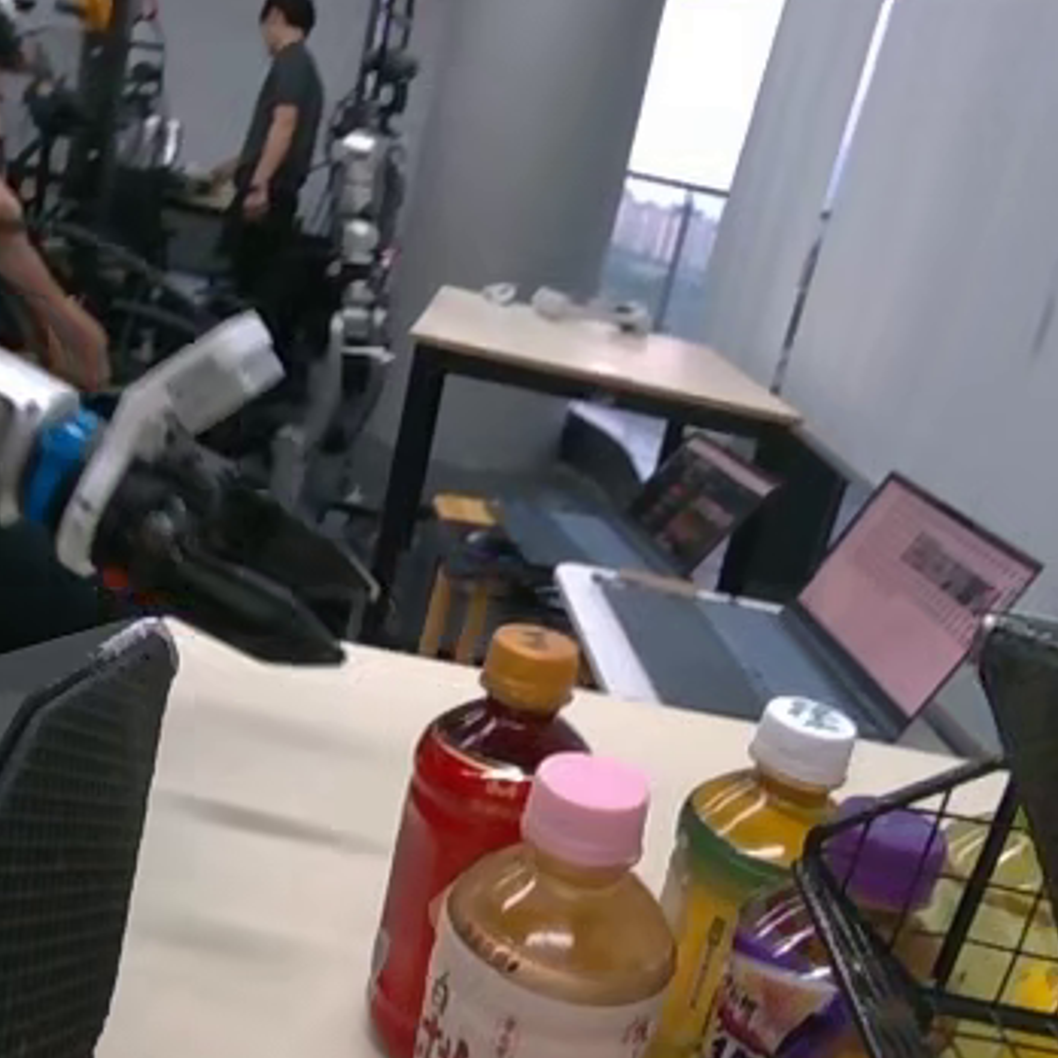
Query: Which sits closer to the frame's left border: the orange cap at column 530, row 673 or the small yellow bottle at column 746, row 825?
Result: The orange cap
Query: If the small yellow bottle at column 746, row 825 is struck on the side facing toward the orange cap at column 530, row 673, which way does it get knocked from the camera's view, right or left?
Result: Right
